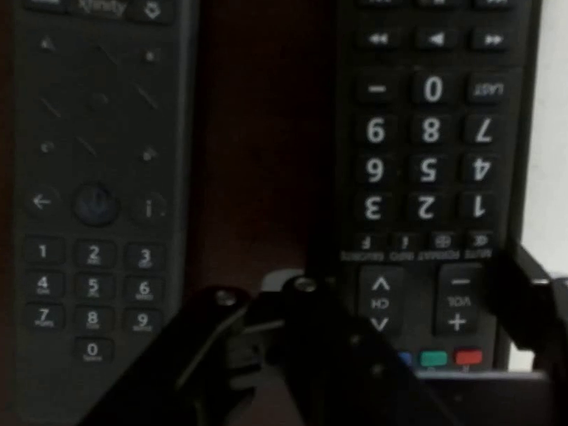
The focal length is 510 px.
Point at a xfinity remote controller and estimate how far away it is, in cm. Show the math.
Location: (101, 151)
Edge pixels: (14, 183), (188, 183)
Apparent size = 188 − 14 = 174 px
Real size ≈ 4.4 cm
Depth = focal length × real size / apparent size = 510 × 4.4 / 174 = 12.9 cm
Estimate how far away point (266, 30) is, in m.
0.151
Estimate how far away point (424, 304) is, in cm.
14.9
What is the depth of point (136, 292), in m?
0.142
